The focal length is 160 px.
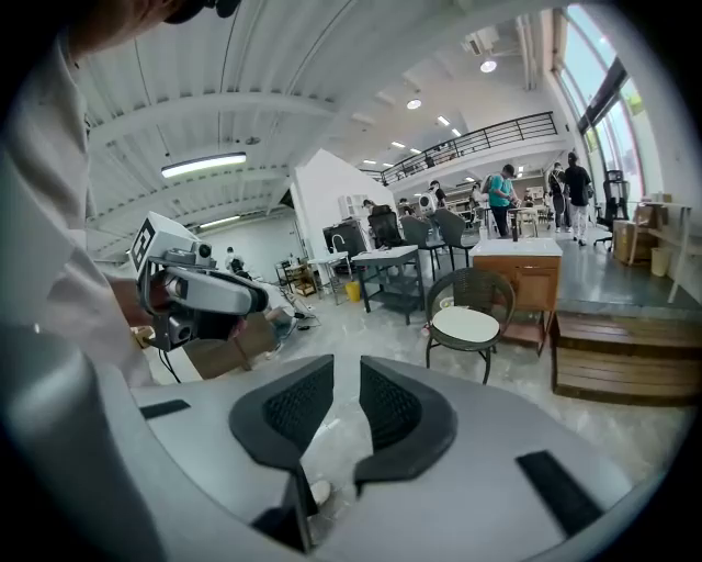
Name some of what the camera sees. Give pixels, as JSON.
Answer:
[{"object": "wooden platform", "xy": [625, 357]}]

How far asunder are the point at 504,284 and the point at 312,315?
2307mm

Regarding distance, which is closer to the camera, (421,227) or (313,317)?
(421,227)

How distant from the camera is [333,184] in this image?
405.6 cm

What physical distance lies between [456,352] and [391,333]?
68.8cm

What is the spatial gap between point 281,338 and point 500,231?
430.4cm

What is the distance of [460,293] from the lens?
1.03 m

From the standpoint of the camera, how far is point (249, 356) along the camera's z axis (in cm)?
138.8

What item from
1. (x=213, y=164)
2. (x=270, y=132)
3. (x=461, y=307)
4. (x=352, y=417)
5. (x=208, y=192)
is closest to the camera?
(x=352, y=417)

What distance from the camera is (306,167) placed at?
3.16m

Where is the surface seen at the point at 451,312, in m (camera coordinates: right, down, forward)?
(0.695, 0.245, 1.017)

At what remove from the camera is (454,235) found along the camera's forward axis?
4.724 feet

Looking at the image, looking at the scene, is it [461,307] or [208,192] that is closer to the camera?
[461,307]

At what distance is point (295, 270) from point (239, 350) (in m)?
2.81

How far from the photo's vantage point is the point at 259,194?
418.7 centimetres

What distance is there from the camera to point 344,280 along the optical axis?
10.468 feet

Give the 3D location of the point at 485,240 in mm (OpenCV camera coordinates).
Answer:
(1090, -289, 1098)

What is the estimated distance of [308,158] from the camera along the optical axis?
268.5 centimetres
